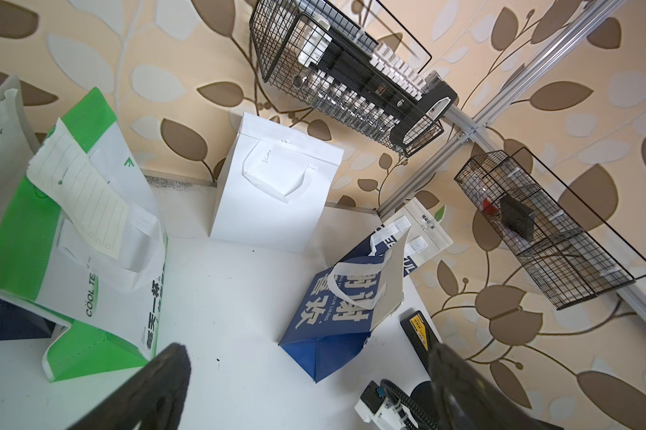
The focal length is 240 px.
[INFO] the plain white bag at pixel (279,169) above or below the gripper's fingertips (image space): Above.
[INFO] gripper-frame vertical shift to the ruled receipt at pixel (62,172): Up: 3 cm.
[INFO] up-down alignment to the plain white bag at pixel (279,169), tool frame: Down: 5 cm.
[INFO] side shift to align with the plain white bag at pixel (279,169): Left: 6 cm.
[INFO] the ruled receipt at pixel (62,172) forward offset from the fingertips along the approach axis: 14 cm.
